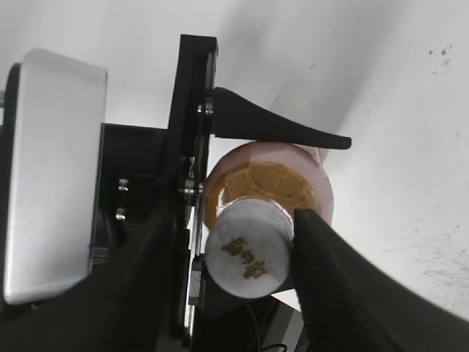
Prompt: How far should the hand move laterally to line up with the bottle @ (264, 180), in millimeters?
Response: Right 15 mm.

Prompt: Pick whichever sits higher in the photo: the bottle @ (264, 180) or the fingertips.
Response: The bottle @ (264, 180).

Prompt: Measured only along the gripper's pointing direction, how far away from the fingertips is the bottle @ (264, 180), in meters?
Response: 0.044 m.

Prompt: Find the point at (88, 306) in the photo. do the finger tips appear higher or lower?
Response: Higher.

